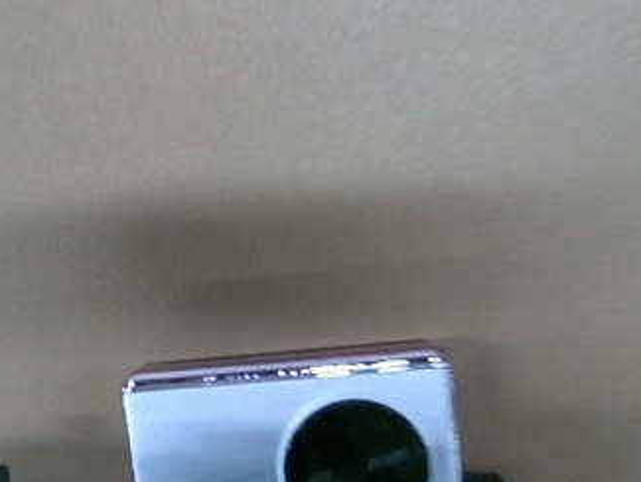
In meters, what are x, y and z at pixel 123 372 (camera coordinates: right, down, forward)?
(-0.047, 0.031, 0.182)

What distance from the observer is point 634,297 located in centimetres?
17.4

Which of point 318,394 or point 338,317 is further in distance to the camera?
point 338,317

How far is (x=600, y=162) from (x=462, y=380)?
5.8 centimetres

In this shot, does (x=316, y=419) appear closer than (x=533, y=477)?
Yes

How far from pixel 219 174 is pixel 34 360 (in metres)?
0.064

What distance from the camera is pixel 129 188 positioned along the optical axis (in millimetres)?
174

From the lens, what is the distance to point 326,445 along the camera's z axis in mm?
159

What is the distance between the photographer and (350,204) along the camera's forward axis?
0.173 meters

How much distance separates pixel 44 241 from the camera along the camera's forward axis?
0.582ft

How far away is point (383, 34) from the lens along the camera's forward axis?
166 millimetres

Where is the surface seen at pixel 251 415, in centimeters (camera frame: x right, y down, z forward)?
(-1.4, 3.6, 15.9)

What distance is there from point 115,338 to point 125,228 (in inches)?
1.05

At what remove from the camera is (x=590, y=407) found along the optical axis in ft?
0.587

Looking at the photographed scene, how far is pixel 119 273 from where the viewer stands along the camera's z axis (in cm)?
17.8

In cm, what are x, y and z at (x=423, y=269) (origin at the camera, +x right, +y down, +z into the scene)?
(2.3, 0.6, 17.5)

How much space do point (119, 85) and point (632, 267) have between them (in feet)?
0.400

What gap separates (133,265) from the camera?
177mm

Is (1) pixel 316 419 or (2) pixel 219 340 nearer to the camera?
(1) pixel 316 419

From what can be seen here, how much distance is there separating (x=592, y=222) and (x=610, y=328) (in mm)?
25

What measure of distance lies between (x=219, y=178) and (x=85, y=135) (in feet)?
0.107
